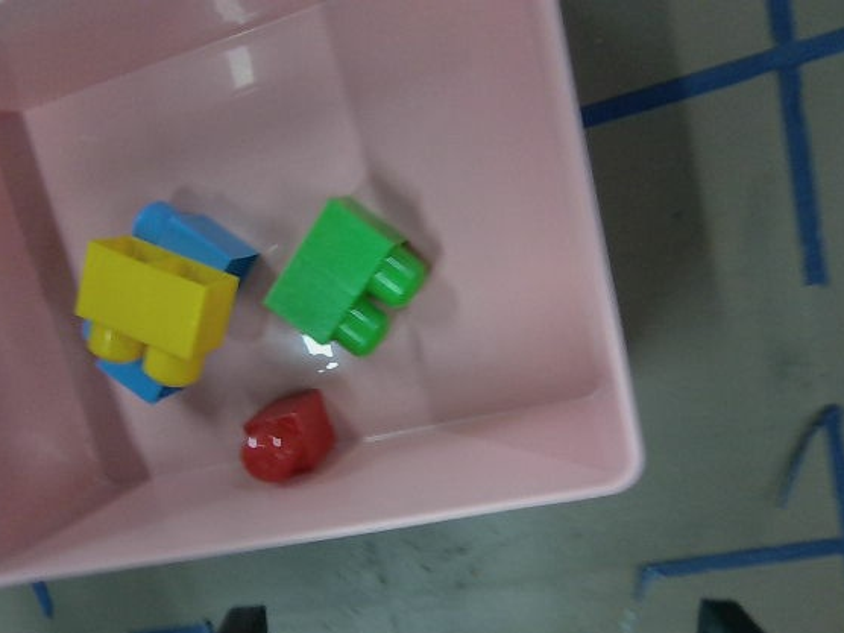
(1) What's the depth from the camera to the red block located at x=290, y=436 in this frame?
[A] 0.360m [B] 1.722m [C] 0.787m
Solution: A
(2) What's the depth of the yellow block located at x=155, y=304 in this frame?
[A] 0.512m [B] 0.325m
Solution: B
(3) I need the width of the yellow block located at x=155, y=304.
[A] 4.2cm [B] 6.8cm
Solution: B
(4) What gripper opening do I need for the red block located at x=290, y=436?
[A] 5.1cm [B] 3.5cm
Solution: A
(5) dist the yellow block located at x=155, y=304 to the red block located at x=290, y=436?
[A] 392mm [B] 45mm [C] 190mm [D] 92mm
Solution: D
